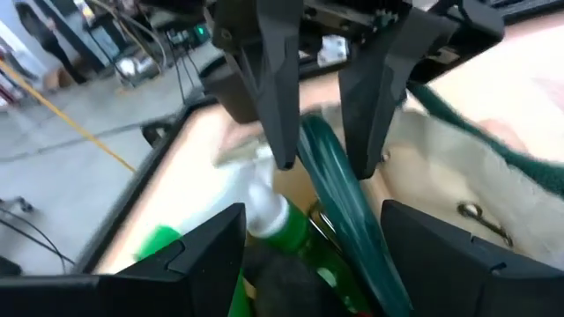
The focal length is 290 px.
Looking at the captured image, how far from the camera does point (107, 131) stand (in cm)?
322.5

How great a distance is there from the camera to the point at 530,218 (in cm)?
9.7

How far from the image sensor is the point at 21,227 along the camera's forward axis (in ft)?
7.445

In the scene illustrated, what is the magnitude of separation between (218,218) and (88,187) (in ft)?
9.242

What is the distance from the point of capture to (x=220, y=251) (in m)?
0.078

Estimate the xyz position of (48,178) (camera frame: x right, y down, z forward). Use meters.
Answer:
(-2.357, 0.170, 2.814)

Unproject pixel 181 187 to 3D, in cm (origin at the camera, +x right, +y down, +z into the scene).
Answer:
(-14.9, 3.9, 41.5)

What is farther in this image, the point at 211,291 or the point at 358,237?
the point at 358,237

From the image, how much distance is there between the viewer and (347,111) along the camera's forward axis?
152mm

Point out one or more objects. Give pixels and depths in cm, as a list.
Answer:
- dark green loop handle [339,211]: 12.0 cm
- green spray bottle [278,221]: 14.2 cm

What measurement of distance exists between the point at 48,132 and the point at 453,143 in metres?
5.128

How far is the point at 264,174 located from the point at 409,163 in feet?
0.250

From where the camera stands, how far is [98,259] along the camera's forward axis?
35.9 centimetres

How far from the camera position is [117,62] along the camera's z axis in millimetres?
4265

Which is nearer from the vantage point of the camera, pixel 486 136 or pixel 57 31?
pixel 486 136

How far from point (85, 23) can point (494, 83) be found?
4980 mm

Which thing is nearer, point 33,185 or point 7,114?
point 33,185

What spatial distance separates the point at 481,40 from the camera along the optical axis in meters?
0.144
